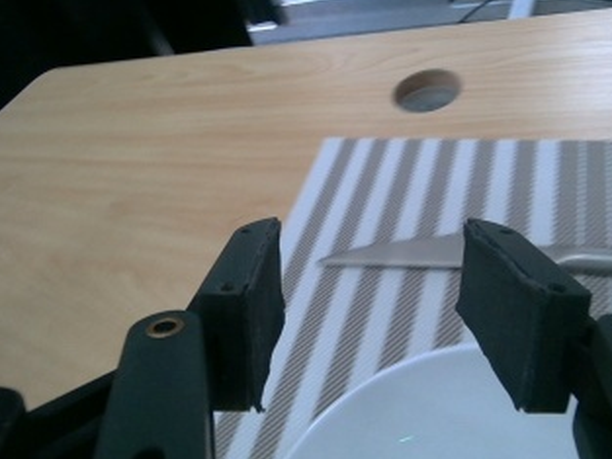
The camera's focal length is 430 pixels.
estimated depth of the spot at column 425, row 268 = 216 millimeters
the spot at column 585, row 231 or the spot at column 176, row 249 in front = The spot at column 585, row 231
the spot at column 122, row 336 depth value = 261 millimeters
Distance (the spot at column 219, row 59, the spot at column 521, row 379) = 446 millimeters
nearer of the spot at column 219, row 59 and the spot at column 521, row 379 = The spot at column 521, row 379
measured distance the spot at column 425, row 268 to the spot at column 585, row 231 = 79 millimeters
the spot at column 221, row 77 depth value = 424 millimeters
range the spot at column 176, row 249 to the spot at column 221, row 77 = 209 millimeters
